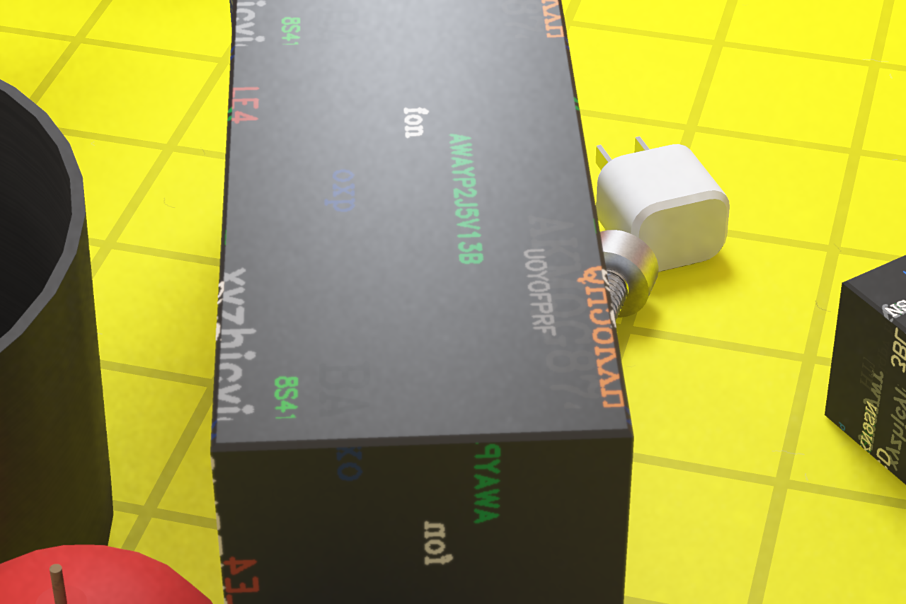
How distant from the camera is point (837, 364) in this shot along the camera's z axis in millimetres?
596

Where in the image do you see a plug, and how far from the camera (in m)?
(663, 202), 0.644 m

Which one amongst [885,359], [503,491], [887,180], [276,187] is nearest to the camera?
[503,491]

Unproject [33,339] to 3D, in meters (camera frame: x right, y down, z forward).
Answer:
(-0.091, 0.008, 0.495)

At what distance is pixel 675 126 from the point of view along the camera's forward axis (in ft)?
2.36

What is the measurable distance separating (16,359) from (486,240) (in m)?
0.20

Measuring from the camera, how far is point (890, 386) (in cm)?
58.0

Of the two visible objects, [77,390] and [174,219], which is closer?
[77,390]

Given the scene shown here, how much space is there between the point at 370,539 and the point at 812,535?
29.4cm

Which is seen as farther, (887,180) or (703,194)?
(887,180)

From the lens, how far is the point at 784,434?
1.986 feet

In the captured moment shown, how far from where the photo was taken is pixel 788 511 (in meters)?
0.58

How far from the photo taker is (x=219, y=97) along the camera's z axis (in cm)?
73.3

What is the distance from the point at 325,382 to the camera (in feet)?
0.98

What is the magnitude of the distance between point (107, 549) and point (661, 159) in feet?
0.79

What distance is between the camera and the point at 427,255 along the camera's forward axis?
0.32 metres

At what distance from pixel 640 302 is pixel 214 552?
0.14 metres

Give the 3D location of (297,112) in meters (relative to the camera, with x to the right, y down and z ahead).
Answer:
(-0.024, -0.029, 0.348)
